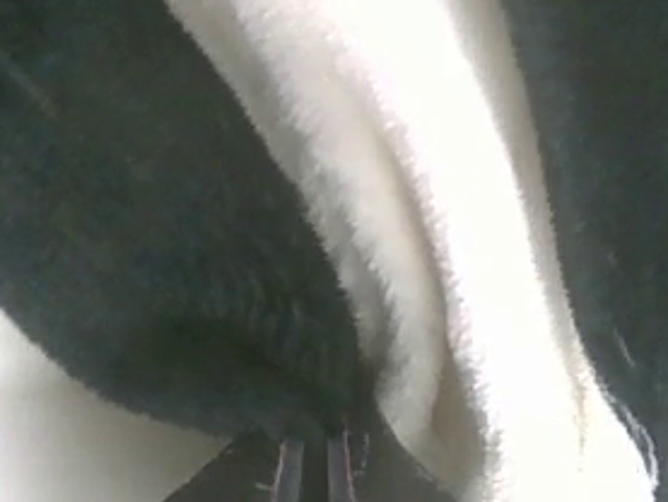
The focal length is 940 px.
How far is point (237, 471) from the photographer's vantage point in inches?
3.87

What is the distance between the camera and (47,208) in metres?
0.138

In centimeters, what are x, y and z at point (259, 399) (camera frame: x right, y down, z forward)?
(-1.1, 2.1, 13.3)

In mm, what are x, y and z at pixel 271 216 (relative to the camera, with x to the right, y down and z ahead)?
(-9, -5, 141)

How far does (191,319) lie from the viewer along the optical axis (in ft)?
0.455

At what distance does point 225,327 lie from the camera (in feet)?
0.455

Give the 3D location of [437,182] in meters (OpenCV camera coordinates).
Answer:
(0.015, -0.010, 0.140)

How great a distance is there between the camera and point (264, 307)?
5.46 inches

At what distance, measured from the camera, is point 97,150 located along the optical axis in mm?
138

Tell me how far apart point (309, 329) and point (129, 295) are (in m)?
0.027

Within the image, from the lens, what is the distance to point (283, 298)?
139mm

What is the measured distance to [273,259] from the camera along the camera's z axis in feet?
0.460

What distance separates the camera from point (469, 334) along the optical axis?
145 mm
